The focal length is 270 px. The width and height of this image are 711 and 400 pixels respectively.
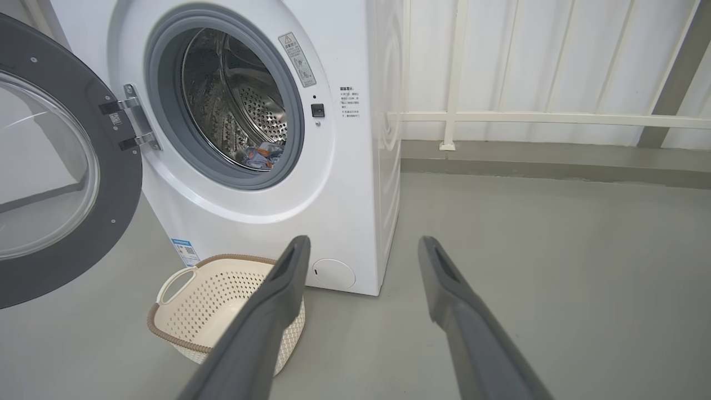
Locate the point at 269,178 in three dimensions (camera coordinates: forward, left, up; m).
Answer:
(0.543, 0.168, 0.038)

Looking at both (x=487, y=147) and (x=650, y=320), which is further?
(x=487, y=147)

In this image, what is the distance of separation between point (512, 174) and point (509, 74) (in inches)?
15.44

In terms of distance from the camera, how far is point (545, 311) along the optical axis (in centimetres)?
57.5

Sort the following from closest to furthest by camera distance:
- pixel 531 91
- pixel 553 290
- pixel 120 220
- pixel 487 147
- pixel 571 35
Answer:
pixel 120 220 < pixel 553 290 < pixel 571 35 < pixel 531 91 < pixel 487 147

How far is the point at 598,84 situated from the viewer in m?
0.975

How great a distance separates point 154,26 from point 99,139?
8.46 inches

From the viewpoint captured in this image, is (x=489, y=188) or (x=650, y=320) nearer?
(x=650, y=320)

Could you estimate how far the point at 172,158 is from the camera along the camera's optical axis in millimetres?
572

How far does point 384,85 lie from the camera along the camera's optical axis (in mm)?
484

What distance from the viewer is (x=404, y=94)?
1173 mm

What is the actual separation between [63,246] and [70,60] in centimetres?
30.6

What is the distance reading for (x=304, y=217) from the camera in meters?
0.550

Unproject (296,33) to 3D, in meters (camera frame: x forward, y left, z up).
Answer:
(0.389, 0.083, 0.237)

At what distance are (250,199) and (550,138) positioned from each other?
4.117 feet

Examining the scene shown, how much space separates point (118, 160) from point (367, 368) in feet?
1.984

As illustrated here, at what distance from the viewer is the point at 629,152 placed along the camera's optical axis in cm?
107.8

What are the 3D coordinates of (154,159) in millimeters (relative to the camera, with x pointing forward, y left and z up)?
(577, 426, 83)

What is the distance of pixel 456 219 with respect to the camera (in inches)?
35.30

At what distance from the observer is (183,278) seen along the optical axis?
0.623 metres

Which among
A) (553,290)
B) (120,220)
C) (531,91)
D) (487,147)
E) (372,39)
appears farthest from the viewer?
(487,147)

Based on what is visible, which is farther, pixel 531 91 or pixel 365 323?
pixel 531 91

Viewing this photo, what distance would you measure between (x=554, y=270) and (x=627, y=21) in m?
0.892
